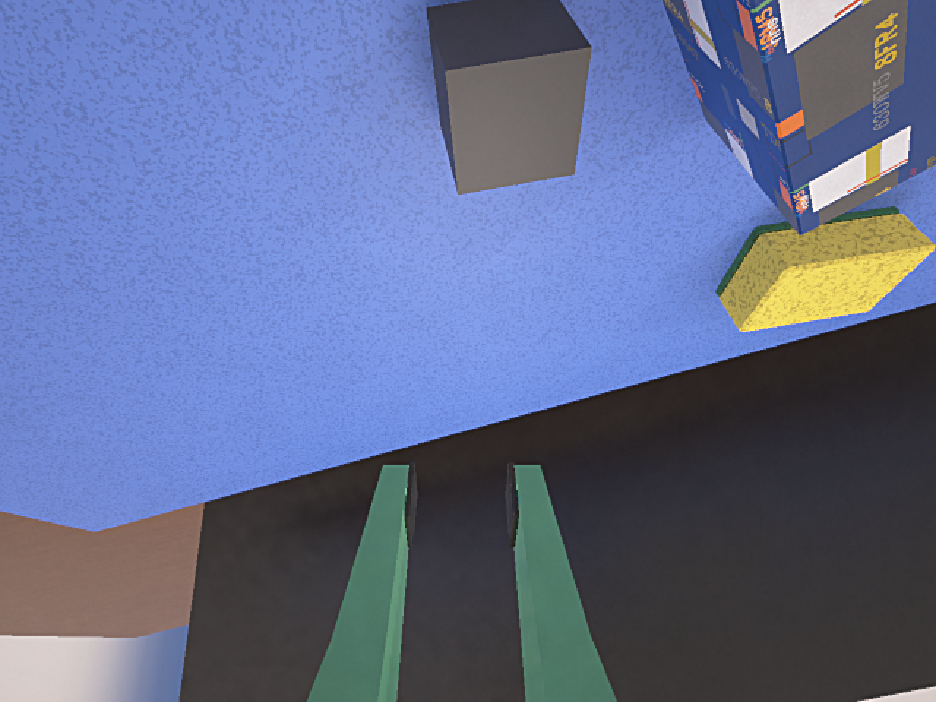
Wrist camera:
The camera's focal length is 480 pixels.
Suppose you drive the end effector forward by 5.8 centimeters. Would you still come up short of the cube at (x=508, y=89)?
yes
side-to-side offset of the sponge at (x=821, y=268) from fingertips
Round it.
right by 22 centimeters
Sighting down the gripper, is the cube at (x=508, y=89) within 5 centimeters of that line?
no
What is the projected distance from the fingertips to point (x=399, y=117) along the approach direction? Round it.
14 centimeters
